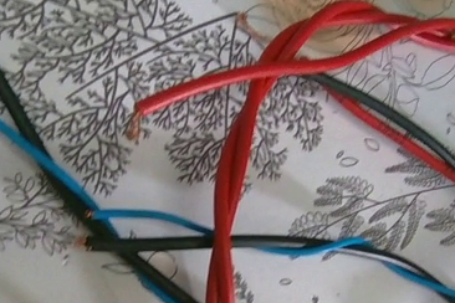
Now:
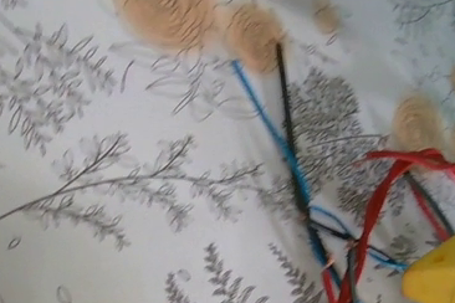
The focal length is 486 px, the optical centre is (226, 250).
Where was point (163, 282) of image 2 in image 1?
out of view
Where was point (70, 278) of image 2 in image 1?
out of view
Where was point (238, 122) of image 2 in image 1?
out of view
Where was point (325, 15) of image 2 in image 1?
out of view
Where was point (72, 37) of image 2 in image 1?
out of view
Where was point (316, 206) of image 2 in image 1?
[124, 200]
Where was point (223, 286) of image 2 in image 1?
out of view
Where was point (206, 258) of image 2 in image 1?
out of view
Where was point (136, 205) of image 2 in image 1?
out of view
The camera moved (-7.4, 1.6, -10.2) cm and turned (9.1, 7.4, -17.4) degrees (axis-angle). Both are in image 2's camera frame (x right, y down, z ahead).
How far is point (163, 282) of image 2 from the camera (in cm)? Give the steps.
Same point in image 1: out of view, so can't triangulate
Estimated depth ≈ 17.0 cm
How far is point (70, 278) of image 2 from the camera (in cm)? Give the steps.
Same point in image 1: out of view, so can't triangulate
Estimated depth ≈ 15.3 cm
